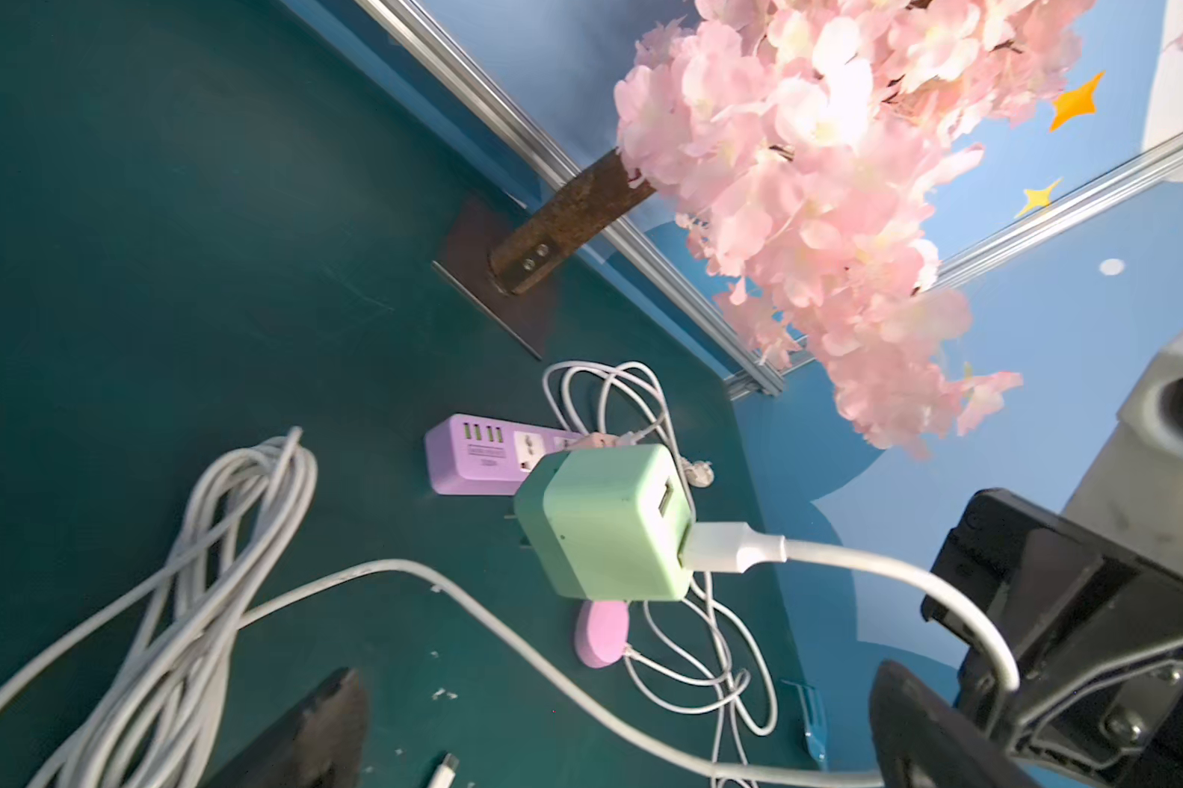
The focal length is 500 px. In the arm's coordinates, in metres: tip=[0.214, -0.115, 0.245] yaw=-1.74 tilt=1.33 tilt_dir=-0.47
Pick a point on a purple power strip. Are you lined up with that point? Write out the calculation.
Purple power strip: at (486, 453)
Where the gripper would land, going straight down: (193, 772)
Error right in the image ≈ 0.094 m
Error up in the image ≈ 0.185 m
Image right, in the arm's axes = (cos(yaw), sin(yaw)) = (cos(-1.74), sin(-1.74)) = (-0.168, -0.986)
Image up, in the arm's axes = (-sin(yaw), cos(yaw)) = (0.986, -0.168)
Move = error right × image right + error up × image up = 0.094 × (-0.168, -0.986) + 0.185 × (0.986, -0.168) = (0.167, -0.124) m
New position = tip + move = (0.214, -0.115) + (0.167, -0.124) = (0.381, -0.239) m
Distance to move = √(0.167² + (-0.124)²) = 0.208 m
Lined up (within 0.02 m)? 0.208 ≥ 0.02, so no
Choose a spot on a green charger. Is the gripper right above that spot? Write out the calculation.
Green charger: at (600, 503)
Where the gripper would land, going straight down: (193, 772)
Error right in the image ≈ 0.007 m
Error up in the image ≈ 0.041 m
Image right, in the arm's axes = (cos(yaw), sin(yaw)) = (cos(-1.74), sin(-1.74)) = (-0.168, -0.986)
Image up, in the arm's axes = (-sin(yaw), cos(yaw)) = (0.986, -0.168)
Move = error right × image right + error up × image up = 0.007 × (-0.168, -0.986) + 0.041 × (0.986, -0.168) = (0.039, -0.014) m
New position = tip + move = (0.214, -0.115) + (0.039, -0.014) = (0.253, -0.129) m
Distance to move = √(0.039² + (-0.014)²) = 0.041 m
Lined up (within 0.02 m)? 0.041 ≥ 0.02, so no
